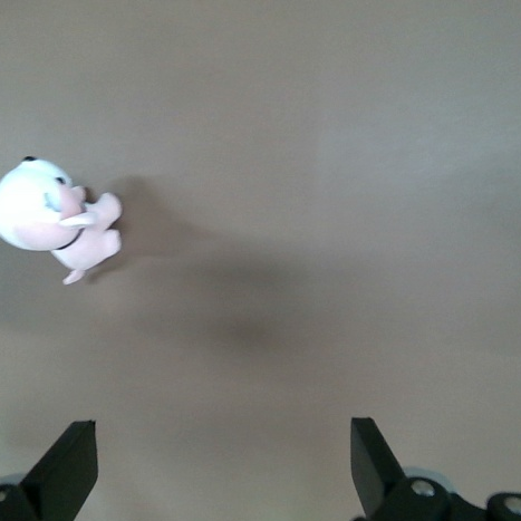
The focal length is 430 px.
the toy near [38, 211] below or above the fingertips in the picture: Above
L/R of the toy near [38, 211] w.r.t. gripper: Left
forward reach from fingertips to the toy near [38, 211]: 34.9 centimeters
